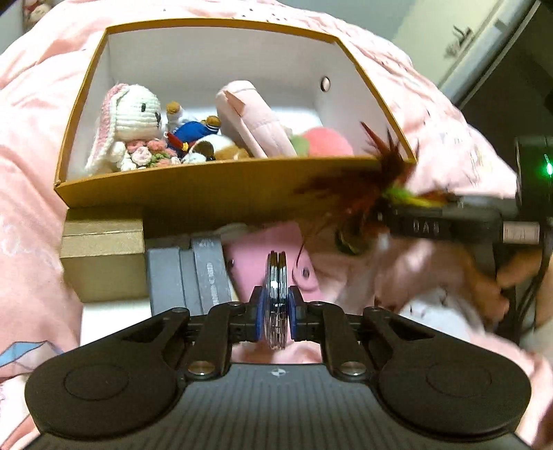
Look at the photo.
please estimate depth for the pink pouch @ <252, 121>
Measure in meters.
I'd say 0.215 m.
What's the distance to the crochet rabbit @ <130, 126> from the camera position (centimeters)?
I'd estimate 17.3 cm.
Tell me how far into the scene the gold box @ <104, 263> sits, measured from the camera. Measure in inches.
5.3 in, roughly.
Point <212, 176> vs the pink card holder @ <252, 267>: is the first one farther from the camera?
no
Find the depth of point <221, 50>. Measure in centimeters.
It's 26.1 cm away.
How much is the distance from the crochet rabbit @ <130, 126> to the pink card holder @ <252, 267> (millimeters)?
About 159 mm.
